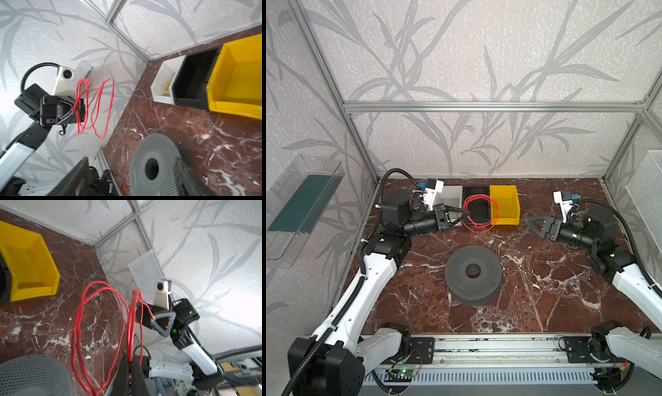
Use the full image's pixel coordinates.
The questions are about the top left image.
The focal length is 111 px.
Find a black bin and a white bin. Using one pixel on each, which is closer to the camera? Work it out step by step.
Black bin: at (188, 102), depth ~ 36.7 cm
White bin: at (162, 100), depth ~ 48.1 cm
Depths: 36.7 < 48.1
Closer to the camera: black bin
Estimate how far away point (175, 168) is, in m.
0.090
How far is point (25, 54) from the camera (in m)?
0.588
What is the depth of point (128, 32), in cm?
75.0
